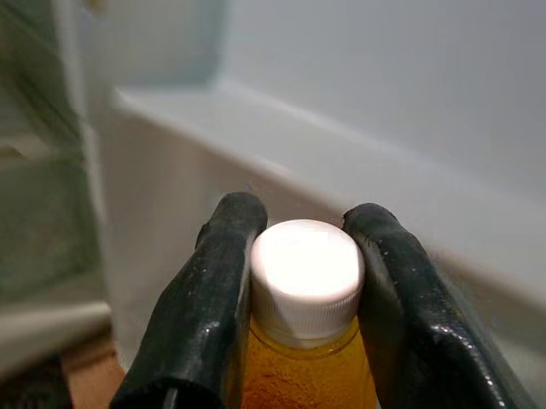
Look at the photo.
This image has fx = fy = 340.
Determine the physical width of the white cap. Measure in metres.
0.024 m.
